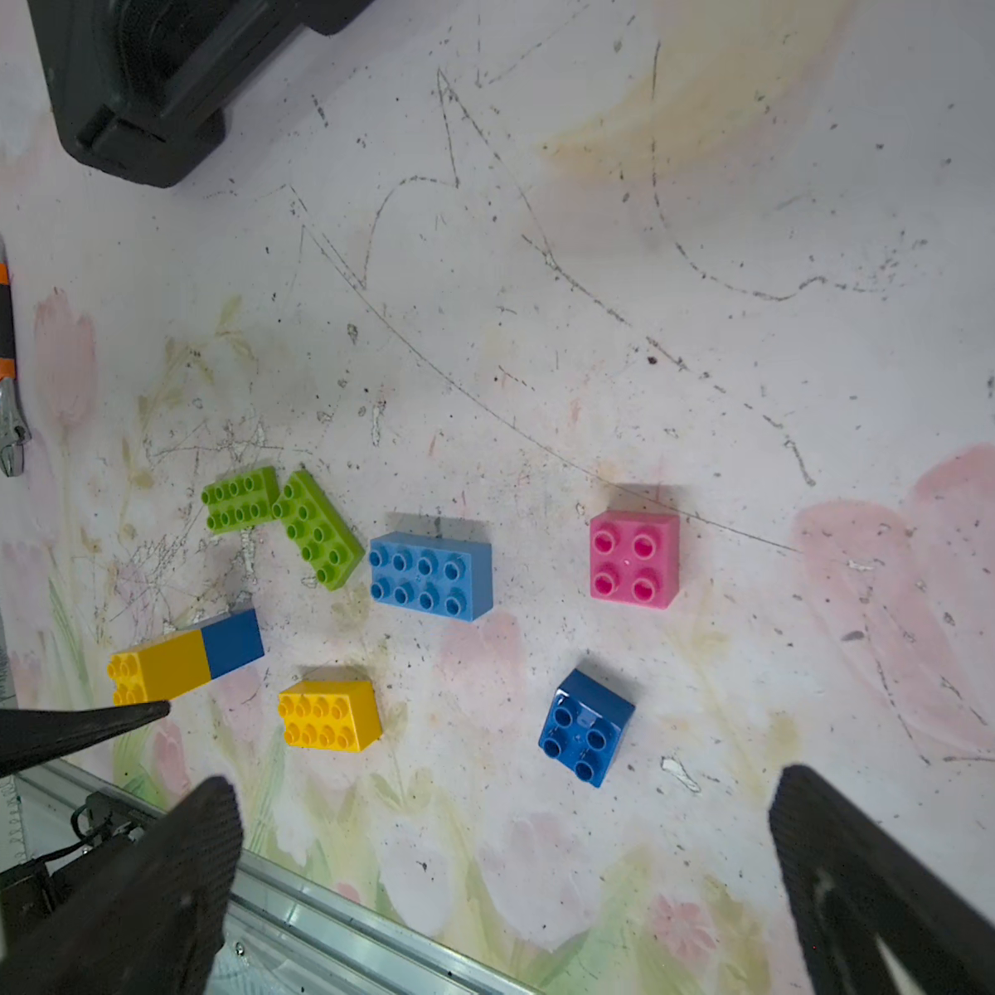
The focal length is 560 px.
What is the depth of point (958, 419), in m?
0.18
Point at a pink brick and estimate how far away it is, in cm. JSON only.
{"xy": [631, 536], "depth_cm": 22.0}
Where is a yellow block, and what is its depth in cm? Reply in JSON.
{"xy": [327, 710], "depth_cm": 32.9}
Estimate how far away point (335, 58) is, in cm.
28.8
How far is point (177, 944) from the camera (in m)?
0.08
